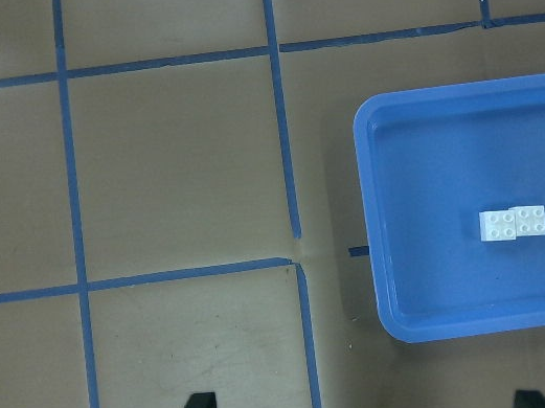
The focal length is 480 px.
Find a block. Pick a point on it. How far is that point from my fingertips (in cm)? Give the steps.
Where the fingertips would meet: at (367, 396), depth ≈ 16.0 cm
Block: at (498, 223), depth ≈ 52.0 cm
Ahead = object depth − fingertip depth = 52.0 − 16.0 = 36.0 cm
Right of the fingertips ≈ 16.7 cm
Down from the fingertips ≈ -5.5 cm
Straight-line distance = √(ahead² + right² + down²) = √(36.0² + 16.7² + (-5.5)²) = 40.1 cm
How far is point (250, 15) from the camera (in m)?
0.551
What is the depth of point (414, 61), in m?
0.550
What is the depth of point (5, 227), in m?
0.534
